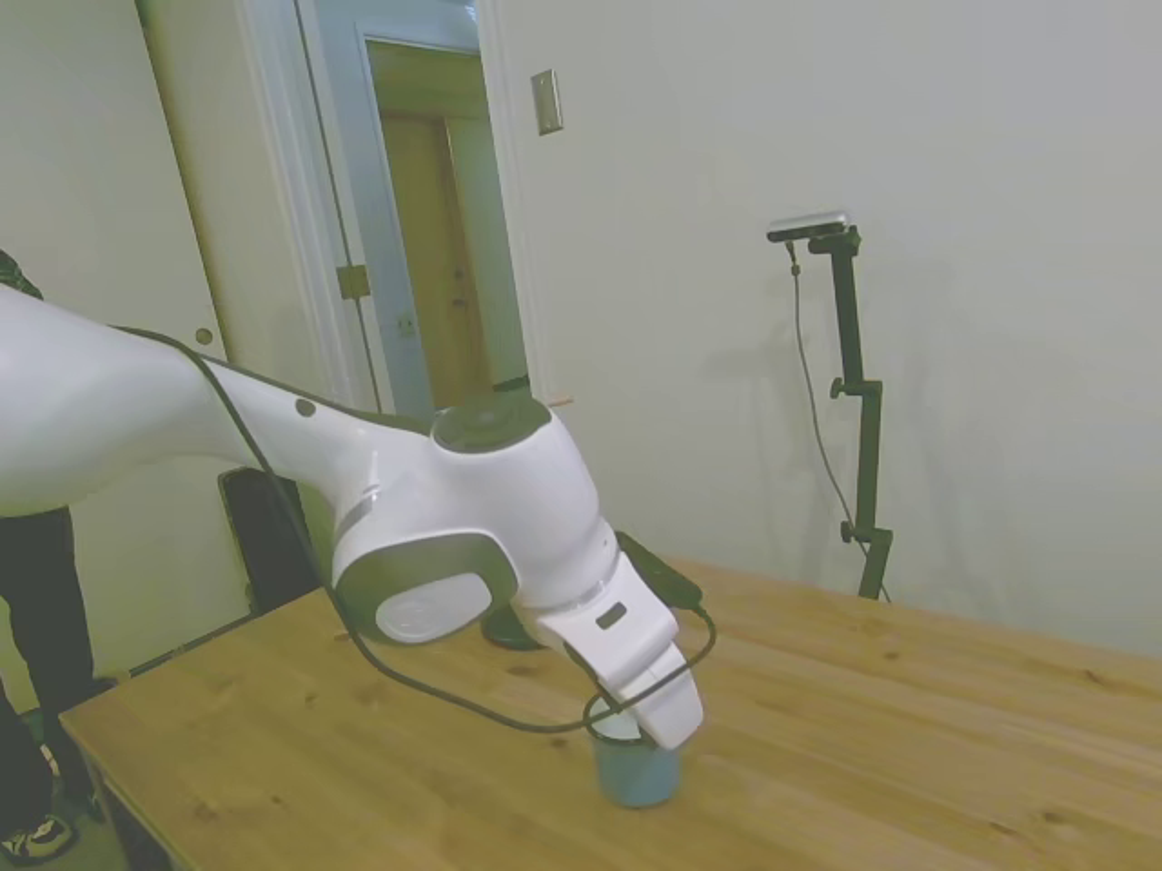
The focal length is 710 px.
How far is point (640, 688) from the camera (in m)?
0.46
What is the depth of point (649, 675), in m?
0.46
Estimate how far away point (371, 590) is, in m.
0.41
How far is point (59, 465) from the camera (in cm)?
34.0
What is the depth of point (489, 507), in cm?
42.1
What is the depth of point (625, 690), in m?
0.46
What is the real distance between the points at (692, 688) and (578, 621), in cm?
9.0
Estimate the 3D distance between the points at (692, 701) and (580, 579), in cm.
11.5
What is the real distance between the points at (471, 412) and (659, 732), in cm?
24.5
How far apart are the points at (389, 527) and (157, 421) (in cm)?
13.8
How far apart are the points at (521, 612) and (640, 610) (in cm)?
8.4
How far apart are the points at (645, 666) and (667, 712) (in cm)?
3.5
